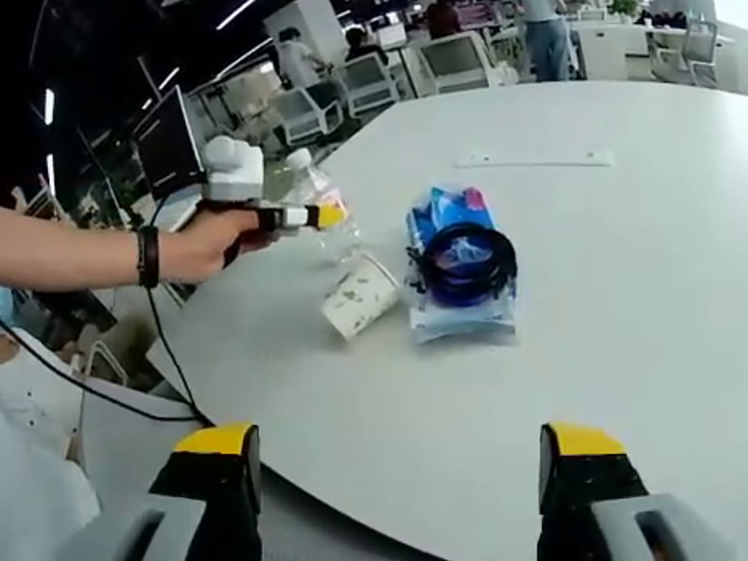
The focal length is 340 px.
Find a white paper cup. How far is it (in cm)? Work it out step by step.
Position in the image: (365, 294)
Opposite edges: (332, 323), (386, 269)
Size in the image = sqrt((386 - 332)^2 + (323 - 269)^2) = 76 px
Real size: about 8.1 cm
Distance from the camera = focal length * real size / size in the image = 340 * 8.1 / 76 = 36.2 cm
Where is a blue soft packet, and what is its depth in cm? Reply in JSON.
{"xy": [435, 318], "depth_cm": 33.9}
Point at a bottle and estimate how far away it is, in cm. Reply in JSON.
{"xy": [312, 184], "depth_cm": 44.5}
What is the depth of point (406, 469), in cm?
24.9
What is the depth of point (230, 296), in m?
0.555
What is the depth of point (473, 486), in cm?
21.9
